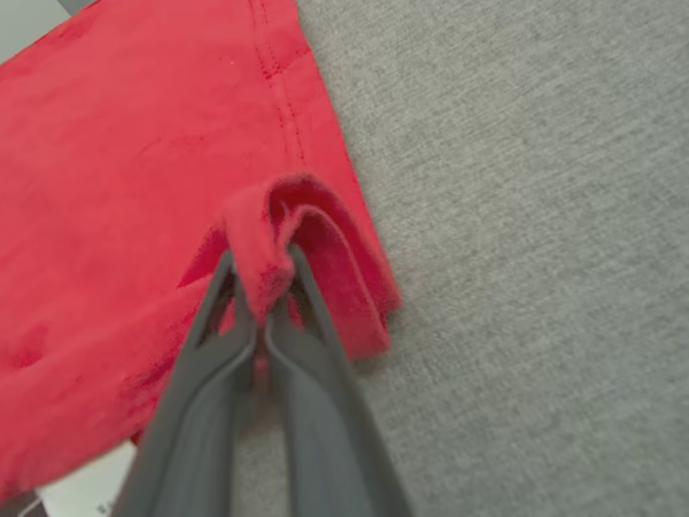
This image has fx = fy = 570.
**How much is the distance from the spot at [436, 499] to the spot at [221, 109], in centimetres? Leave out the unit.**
13.5

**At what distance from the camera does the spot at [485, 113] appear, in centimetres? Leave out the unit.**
15.3

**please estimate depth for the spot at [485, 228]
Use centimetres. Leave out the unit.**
13.8

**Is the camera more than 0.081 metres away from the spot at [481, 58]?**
Yep.

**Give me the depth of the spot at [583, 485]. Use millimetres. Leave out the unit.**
109

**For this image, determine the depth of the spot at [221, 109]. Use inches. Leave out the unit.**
7.4

